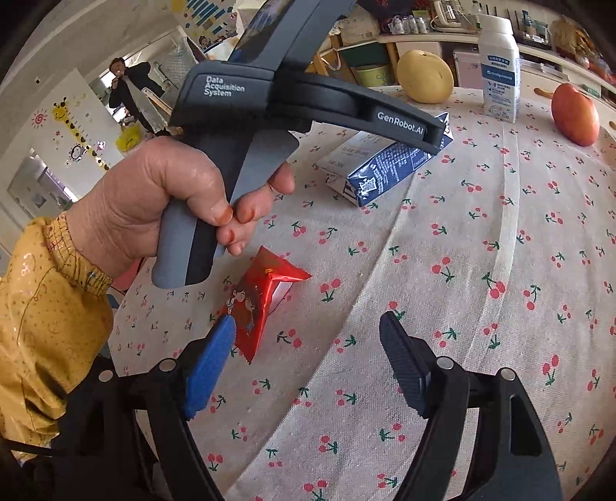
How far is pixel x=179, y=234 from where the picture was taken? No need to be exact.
The depth is 12 centimeters.
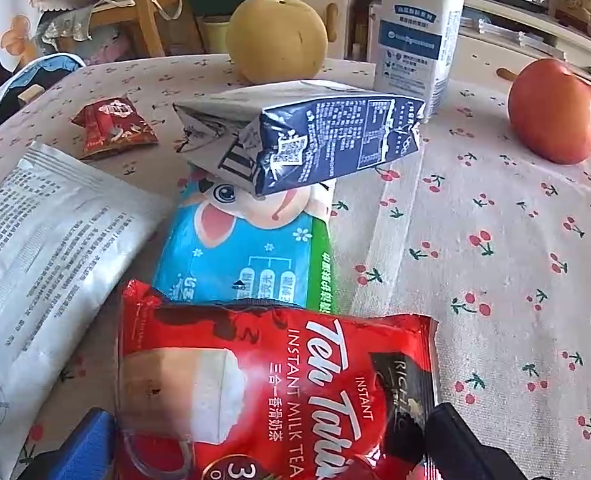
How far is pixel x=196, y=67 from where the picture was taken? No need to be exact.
The depth is 34 centimeters.
